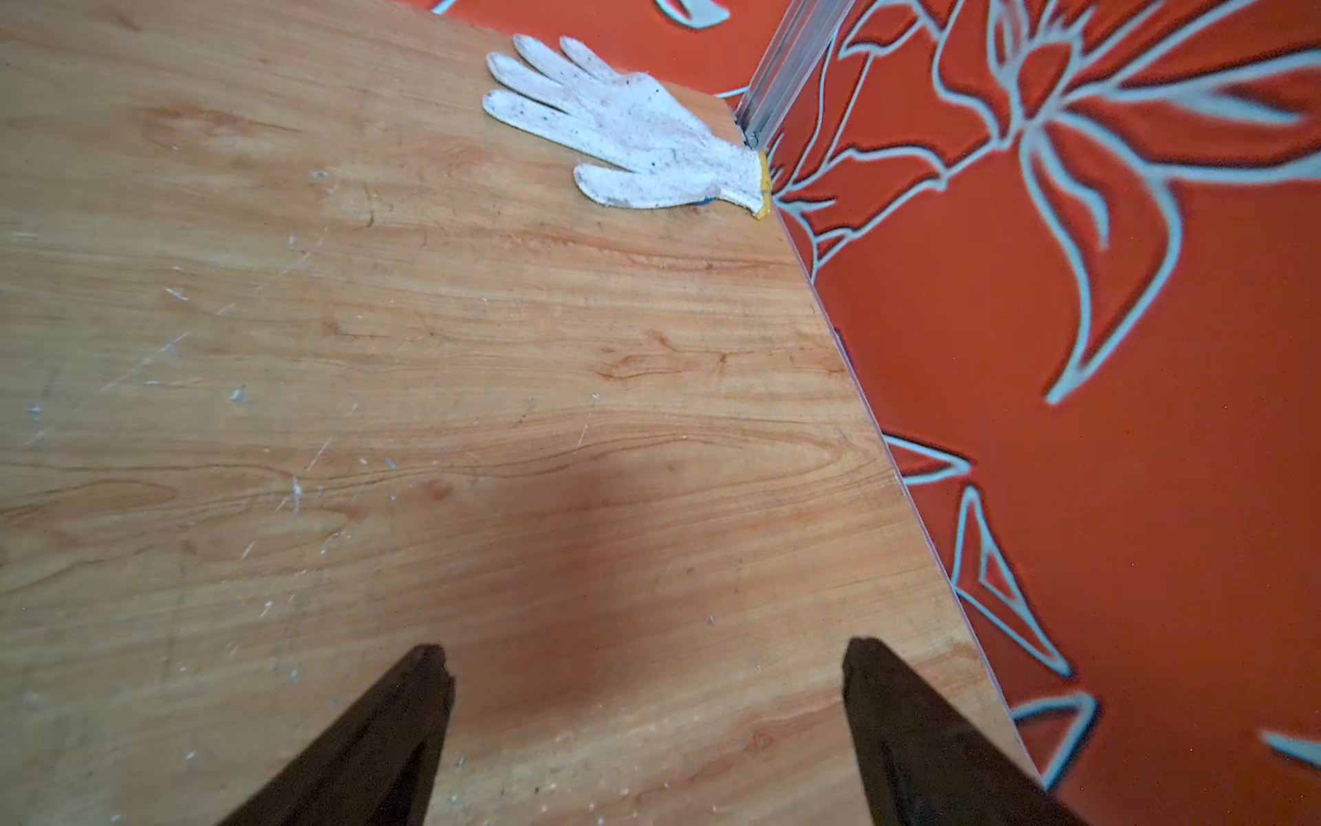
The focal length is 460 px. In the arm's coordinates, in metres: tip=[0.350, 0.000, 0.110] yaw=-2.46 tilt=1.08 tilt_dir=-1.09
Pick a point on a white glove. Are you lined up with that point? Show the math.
White glove: at (628, 136)
Where the gripper would land if it went straight down: (558, 691)
Error right in the image ≈ 0.014 m
Error up in the image ≈ 0.335 m
Image right, in the arm's axes = (cos(yaw), sin(yaw)) = (cos(-2.46), sin(-2.46)) = (-0.777, -0.630)
Image up, in the arm's axes = (-sin(yaw), cos(yaw)) = (0.630, -0.777)
Move = error right · image right + error up · image up = 0.014 · (-0.777, -0.630) + 0.335 · (0.630, -0.777) = (0.200, -0.269) m
Goal = tip + move = (0.350, 0.000) + (0.200, -0.269) = (0.550, -0.269) m
Length of the move = √(0.200² + (-0.269)²) = 0.335 m
Lined up (within 0.02 m)? 0.335 ≥ 0.02, so no
